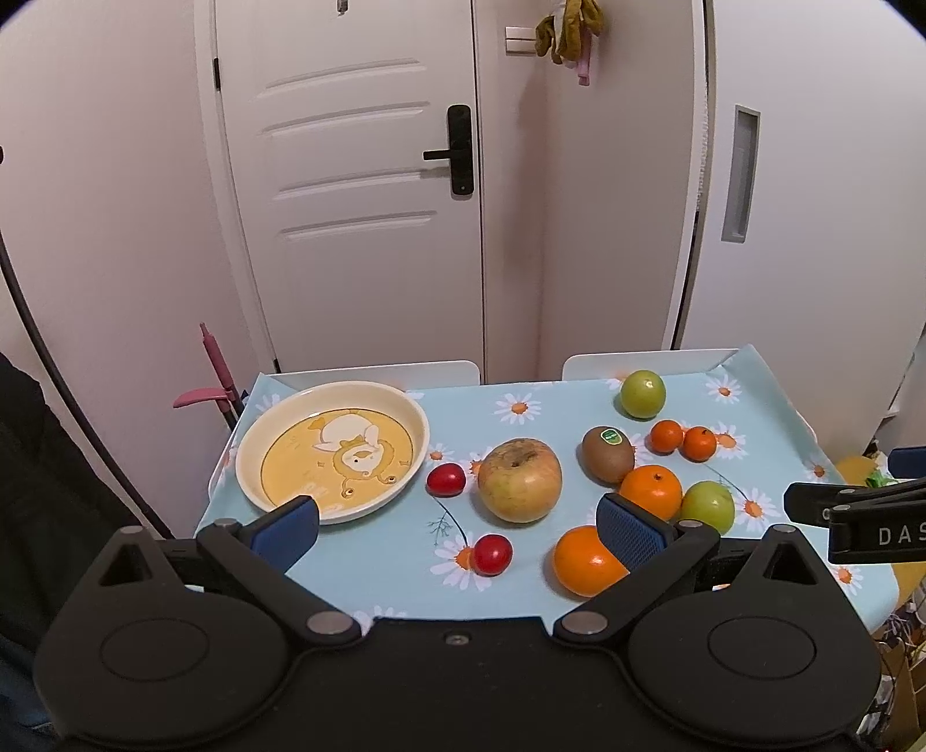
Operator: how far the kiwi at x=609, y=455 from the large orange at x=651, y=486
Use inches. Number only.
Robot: 2.3
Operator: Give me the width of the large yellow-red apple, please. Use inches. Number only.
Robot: 2.7
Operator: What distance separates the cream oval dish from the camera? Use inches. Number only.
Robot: 17.7
